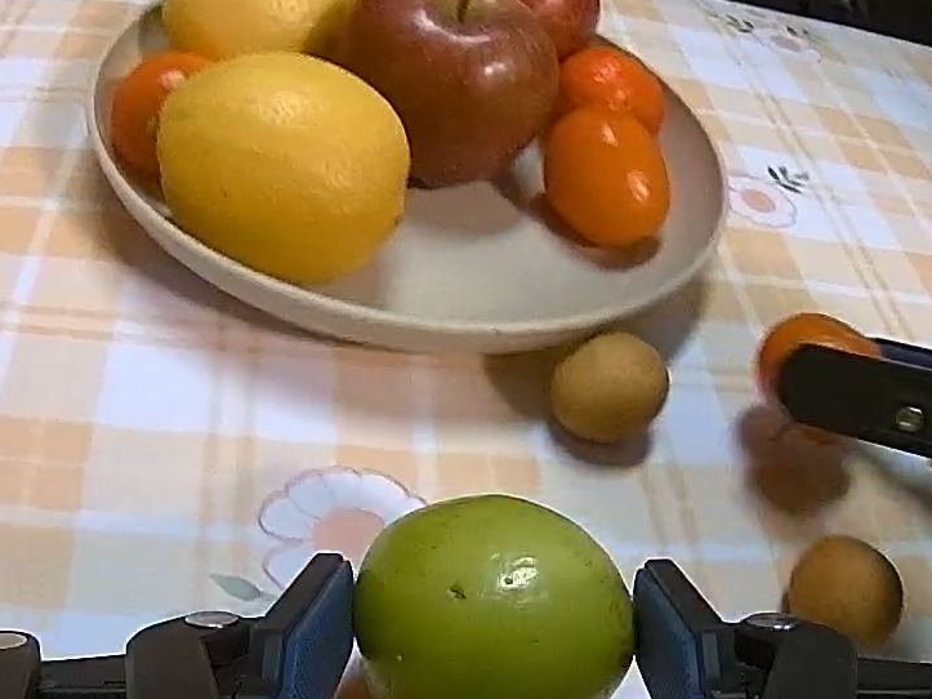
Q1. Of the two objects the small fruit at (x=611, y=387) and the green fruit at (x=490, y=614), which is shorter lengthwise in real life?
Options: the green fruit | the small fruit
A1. the small fruit

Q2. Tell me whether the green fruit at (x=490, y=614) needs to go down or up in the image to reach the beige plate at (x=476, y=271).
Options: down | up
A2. up

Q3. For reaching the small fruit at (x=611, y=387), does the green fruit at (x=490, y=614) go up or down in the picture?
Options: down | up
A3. up

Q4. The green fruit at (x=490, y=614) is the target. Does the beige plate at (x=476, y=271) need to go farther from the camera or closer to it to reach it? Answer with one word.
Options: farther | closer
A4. closer

